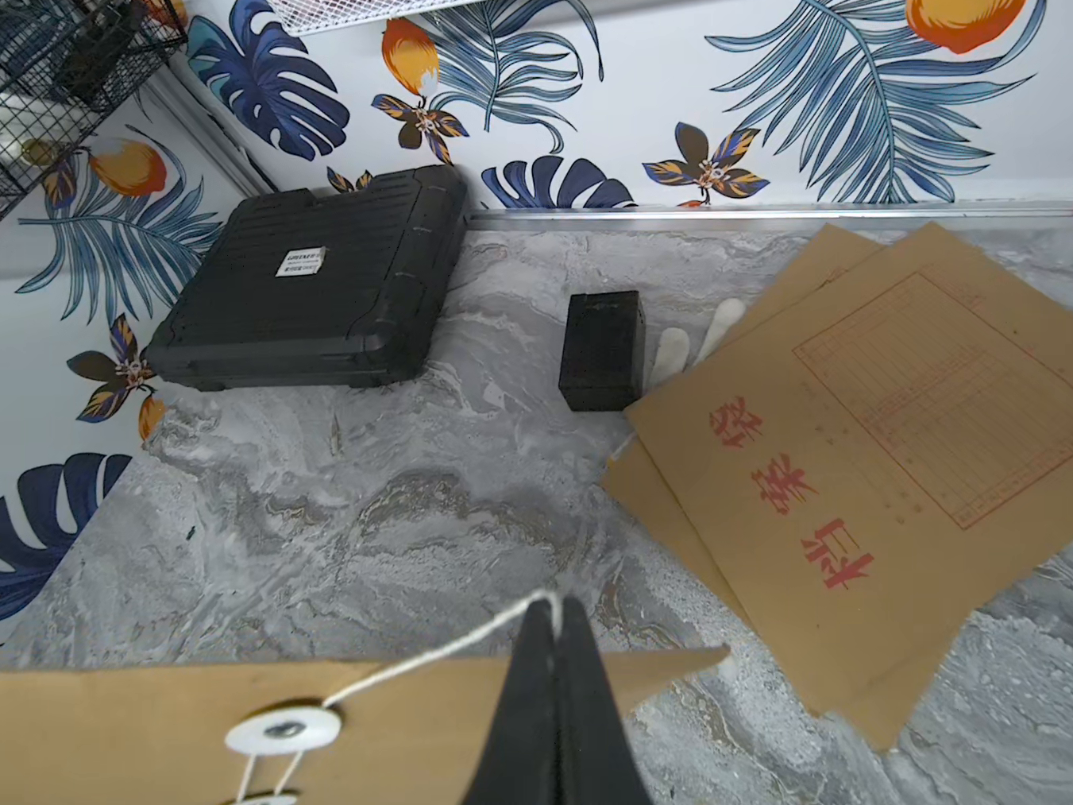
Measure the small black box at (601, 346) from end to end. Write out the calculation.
True size ~ 11.0 cm
Endpoints: (601, 292), (601, 412)
Size in pixels = 412 - 292 = 120 px
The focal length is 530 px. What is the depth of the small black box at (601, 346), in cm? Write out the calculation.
Depth = focal length * true size / size in pixels = 530 * 11.0 / 120 = 48.6 cm
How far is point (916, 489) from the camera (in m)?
0.396
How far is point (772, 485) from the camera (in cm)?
42.4
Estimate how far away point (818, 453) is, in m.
0.428
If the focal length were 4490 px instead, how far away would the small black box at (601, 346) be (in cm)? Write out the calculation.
Depth = focal length * true size / size in pixels = 4490 * 11.0 / 120 = 411.6 cm
